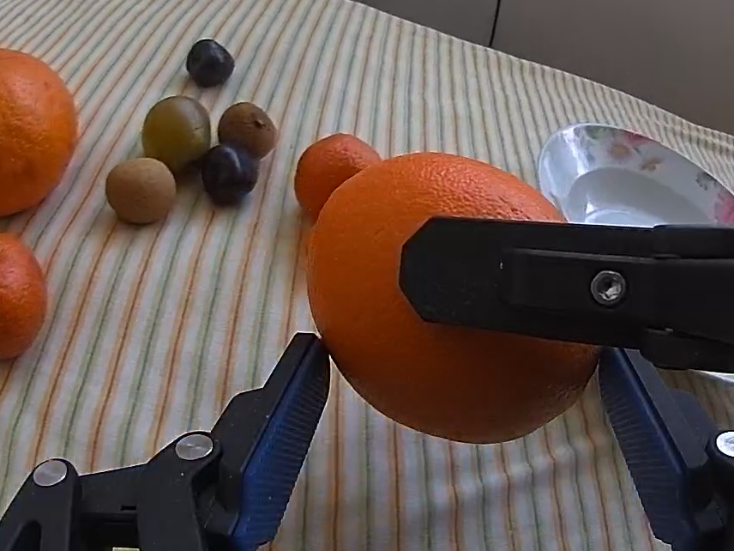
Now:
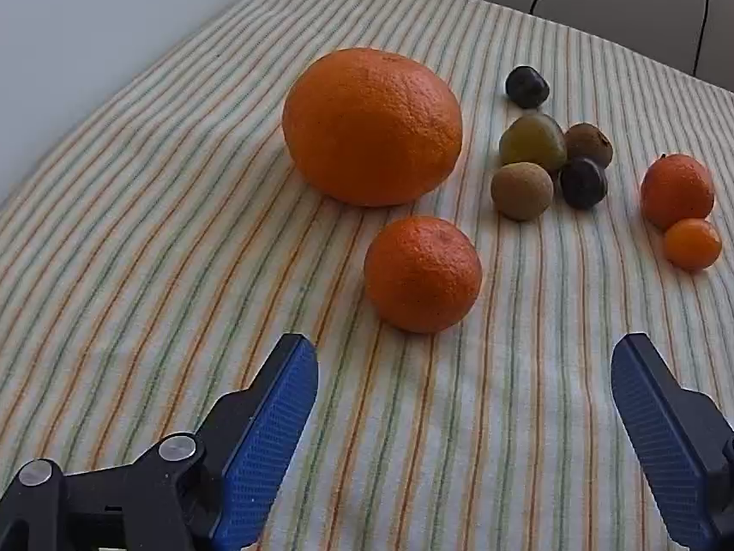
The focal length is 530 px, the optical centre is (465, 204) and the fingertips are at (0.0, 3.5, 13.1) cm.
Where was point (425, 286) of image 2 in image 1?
out of view
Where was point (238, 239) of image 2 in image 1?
out of view
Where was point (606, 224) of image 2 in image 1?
[247, 222]
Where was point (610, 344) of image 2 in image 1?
[200, 376]
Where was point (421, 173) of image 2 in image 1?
[5, 184]
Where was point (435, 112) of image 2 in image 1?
[14, 116]
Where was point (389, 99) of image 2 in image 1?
out of view
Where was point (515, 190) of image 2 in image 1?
[120, 191]
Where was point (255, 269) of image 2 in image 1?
out of view
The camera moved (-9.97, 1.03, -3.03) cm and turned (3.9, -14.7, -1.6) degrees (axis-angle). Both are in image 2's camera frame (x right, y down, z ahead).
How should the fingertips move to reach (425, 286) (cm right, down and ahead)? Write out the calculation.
Match in image 1: out of view, so can't triangulate
Depth by eye ~ 15.7 cm
Right of the camera = (x - centre x) * depth / focal length = (425 - 465) * 15.7 / 530 = -1.2 cm
Down from the camera = (y - centre y) * depth / focal length = (286 - 204) * 15.7 / 530 = 2.4 cm
Offset = (right, down, depth) - fingertips = (-1.2, 2.4, 15.7) - (0.0, 3.5, 13.1) = (-1.2, -1.1, 2.6) cm
Between the fingers? no
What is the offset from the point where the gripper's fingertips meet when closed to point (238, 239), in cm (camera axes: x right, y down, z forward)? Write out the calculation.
Match in image 1: out of view, so can't triangulate
Depth by eye ~ 18.1 cm
Right of the camera ~ -8.3 cm
Down from the camera ~ 1.3 cm
Offset = (right, down, depth) - fingertips = (-8.3, 1.3, 18.1) - (0.0, 3.5, 13.1) = (-8.3, -2.2, 5.0) cm
Between the fingers? no
